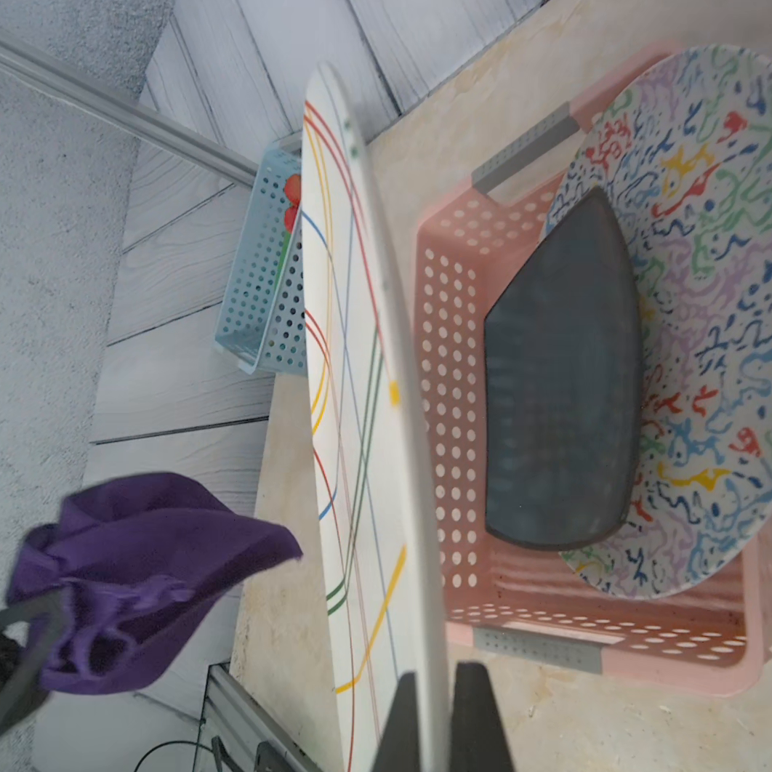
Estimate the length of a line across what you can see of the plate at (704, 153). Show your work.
Real size ≈ 20.3 cm
Edges: (683, 52), (714, 572)
Size in the image = √((714 - 683)² + (572 - 52)²) = 521 px
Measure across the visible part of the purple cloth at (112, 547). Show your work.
Real size ≈ 11.5 cm
Edges: (68, 496), (189, 637)
Size in the image = √((189 - 68)² + (637 - 496)²) = 186 px
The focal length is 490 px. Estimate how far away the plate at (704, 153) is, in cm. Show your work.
Distance from the camera = focal length × real size / size in the image = 490 × 20.3 / 521 = 19.1 cm
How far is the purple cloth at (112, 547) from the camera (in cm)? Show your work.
Distance from the camera = focal length × real size / size in the image = 490 × 11.5 / 186 = 30.3 cm
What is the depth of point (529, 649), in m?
0.249
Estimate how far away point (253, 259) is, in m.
0.719
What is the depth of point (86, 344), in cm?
62.0
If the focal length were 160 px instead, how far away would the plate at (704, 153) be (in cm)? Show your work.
Distance from the camera = focal length × real size / size in the image = 160 × 20.3 / 521 = 6.2 cm
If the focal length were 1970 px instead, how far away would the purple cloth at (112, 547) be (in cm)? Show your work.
Distance from the camera = focal length × real size / size in the image = 1970 × 11.5 / 186 = 121.8 cm
